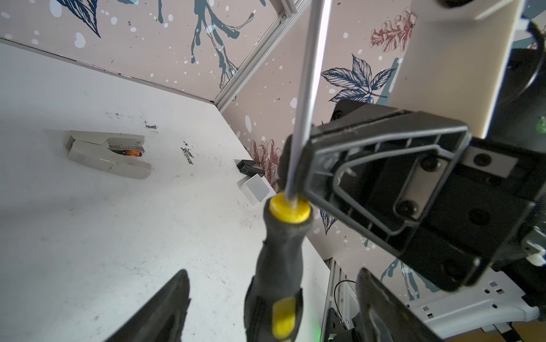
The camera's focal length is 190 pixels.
is the pale stapler left of the jaws
[A] No [B] Yes
Answer: [B] Yes
How far forward of the tool tip is the pale stapler, along the tool axis?
[A] 0.348 m [B] 1.047 m [C] 0.201 m [D] 0.604 m
Answer: [C] 0.201 m
